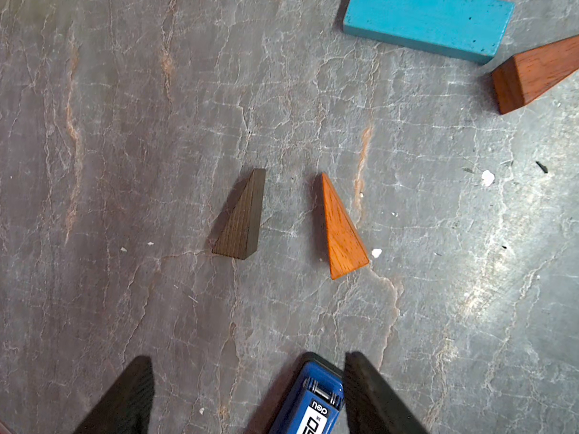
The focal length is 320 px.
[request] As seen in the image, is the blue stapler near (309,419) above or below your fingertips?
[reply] Below.
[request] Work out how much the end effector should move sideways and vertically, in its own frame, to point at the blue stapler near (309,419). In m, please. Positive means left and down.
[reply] (-0.038, 0.125)
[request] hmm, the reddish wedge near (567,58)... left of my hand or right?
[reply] right
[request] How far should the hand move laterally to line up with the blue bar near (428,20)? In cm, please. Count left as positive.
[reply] -10.9
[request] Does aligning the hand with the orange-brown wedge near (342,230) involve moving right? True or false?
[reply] True.
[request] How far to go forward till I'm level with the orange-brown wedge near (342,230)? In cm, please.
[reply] 10.5
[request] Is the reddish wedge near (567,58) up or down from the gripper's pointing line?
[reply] up
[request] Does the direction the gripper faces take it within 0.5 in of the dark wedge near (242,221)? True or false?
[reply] False.
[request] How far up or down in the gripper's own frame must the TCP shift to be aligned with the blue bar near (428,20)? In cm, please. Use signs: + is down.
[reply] -8.5
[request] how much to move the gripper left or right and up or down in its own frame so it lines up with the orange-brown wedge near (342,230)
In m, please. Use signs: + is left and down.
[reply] (-0.058, 0.024)
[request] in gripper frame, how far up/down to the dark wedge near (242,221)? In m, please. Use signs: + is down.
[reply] 0.031
